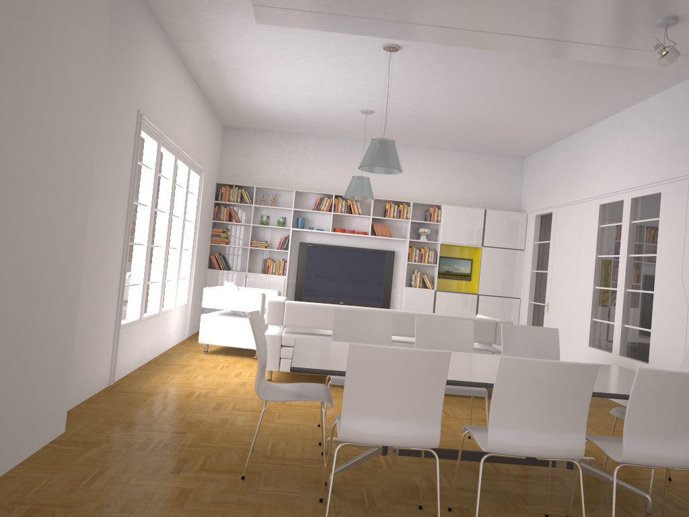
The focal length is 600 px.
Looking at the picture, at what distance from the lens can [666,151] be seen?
636 centimetres

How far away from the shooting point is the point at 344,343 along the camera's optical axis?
424 centimetres

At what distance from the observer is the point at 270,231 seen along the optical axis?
33.8 ft

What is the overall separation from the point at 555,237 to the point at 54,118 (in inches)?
294

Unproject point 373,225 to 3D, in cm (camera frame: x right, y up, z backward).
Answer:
(50, 34, -1020)

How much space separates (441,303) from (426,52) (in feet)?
16.8

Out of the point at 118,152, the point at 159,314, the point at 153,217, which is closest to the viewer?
the point at 118,152

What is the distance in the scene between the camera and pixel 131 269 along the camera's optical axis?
5904mm

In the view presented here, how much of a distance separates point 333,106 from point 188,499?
6.28 metres

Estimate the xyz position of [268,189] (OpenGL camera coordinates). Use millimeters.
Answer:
(-1307, 975, -10302)

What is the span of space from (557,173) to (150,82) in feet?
20.4

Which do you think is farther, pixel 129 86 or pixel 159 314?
pixel 159 314

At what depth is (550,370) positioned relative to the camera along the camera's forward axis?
274 centimetres

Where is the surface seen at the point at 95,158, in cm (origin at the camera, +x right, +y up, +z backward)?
(-190, 66, -454)

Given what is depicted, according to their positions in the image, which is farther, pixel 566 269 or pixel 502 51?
pixel 566 269

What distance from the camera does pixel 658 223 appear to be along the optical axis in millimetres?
6461

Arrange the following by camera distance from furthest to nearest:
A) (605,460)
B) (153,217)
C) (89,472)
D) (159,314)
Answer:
(159,314)
(153,217)
(605,460)
(89,472)

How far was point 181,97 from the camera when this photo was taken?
707 centimetres

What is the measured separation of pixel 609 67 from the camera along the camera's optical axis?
5993 mm

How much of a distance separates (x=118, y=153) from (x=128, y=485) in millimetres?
2879

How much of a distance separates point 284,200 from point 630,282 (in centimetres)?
567

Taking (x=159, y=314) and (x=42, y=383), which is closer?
(x=42, y=383)

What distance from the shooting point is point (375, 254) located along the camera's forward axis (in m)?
10.3
